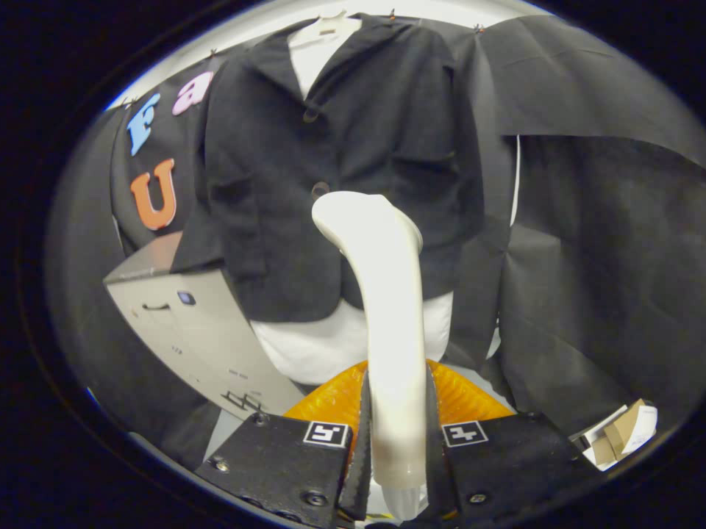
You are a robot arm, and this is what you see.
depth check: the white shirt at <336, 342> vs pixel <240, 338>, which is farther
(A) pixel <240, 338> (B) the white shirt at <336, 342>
(A) pixel <240, 338>

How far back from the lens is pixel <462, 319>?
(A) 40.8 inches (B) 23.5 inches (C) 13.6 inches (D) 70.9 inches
(A) 40.8 inches

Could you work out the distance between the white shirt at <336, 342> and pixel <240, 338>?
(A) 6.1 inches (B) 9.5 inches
(B) 9.5 inches

